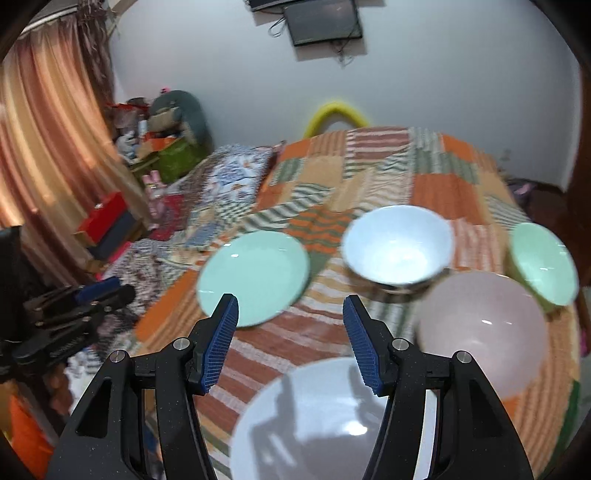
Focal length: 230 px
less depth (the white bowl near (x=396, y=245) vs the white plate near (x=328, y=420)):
the white plate
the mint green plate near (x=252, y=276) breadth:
189mm
